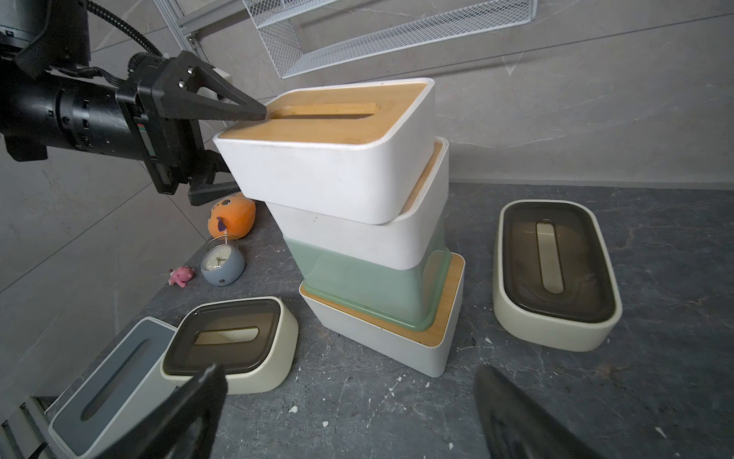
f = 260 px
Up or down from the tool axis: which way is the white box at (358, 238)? Down
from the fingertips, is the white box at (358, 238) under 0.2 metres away Yes
